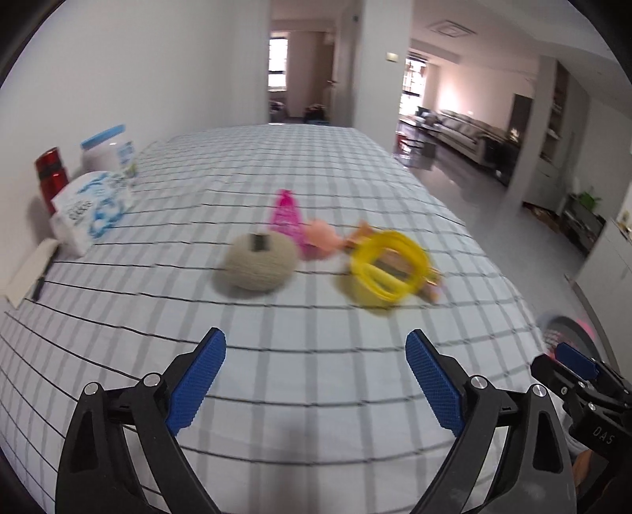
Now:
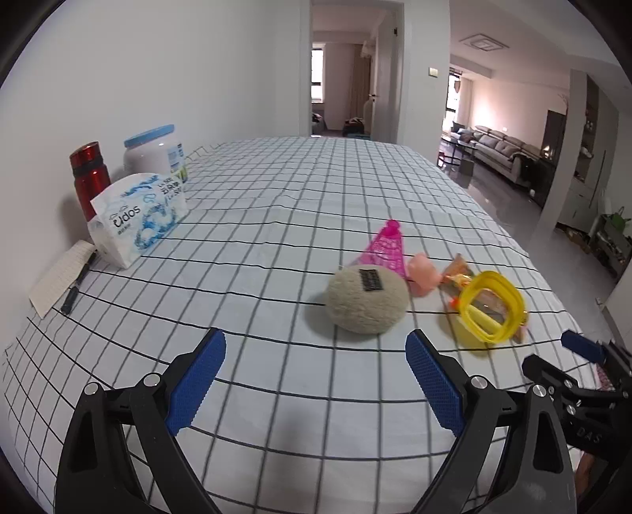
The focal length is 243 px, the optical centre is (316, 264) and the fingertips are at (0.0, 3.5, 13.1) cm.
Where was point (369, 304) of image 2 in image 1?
[255, 262]
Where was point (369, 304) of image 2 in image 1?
[256, 262]
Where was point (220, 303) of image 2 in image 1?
[148, 274]
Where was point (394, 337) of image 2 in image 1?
[282, 293]
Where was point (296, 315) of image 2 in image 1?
[205, 279]
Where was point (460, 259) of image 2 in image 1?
[366, 223]
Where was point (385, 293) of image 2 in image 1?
[271, 253]
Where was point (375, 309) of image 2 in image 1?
[261, 267]
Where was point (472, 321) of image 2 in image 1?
[371, 279]
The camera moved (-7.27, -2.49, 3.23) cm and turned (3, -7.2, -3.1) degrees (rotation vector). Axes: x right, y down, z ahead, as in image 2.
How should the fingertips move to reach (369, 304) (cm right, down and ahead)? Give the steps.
Match in image 1: (255, 262)
Lens distortion: small
With the camera's turn undone = (255, 262) rotated by (-3, 7.2, 3.1) degrees = (286, 272)
Shift in x = 286 - 369 = -83 px
Pixels from centre = 286 - 316 = -30 px
Depth = (focal length · move right - pixels from centre · move ahead) / shift = (243 · (-7.27) - (-30) · 3.23) / (-83) = (-1766.61 - (-96.9)) / (-83) = -1669.71 / (-83) = 20.1 cm
Right of the camera = (x - centre x) · depth / focal length = (369 - 316) · 20.1 / 243 = 4.4 cm
Down from the camera = (y - centre y) · depth / focal length = (304 - 264) · 20.1 / 243 = 3.3 cm
Offset = (right, down, depth) - fingertips = (4.4, 3.3, 20.1) - (0.0, 3.5, 13.1) = (4.4, -0.2, 7.0) cm
If I closed now, would that point be between the fingertips? no
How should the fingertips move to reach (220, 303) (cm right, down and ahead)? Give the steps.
Match in image 1: (148, 274)
Lens distortion: too large to triangulate
Depth by eye ≈ 23.3 cm
Right of the camera ≈ -9.9 cm
Down from the camera ≈ 4.0 cm
Offset = (right, down, depth) - fingertips = (-9.9, 4.0, 23.3) - (0.0, 3.5, 13.1) = (-9.9, 0.5, 10.2) cm
If I closed now, would that point be between the fingertips? no
